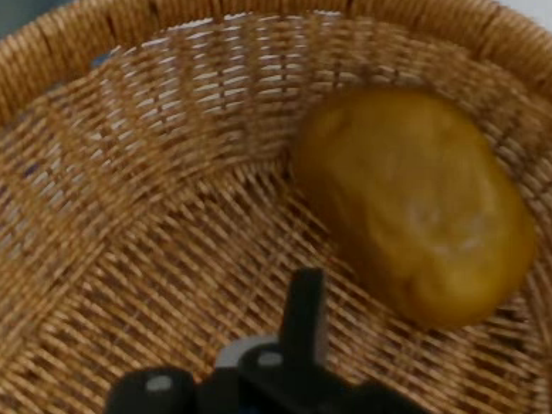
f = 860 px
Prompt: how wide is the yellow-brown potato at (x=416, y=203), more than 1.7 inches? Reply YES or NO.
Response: YES

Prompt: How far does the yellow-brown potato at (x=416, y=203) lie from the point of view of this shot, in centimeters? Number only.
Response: 26.9

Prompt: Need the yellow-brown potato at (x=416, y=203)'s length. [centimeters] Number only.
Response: 8.8

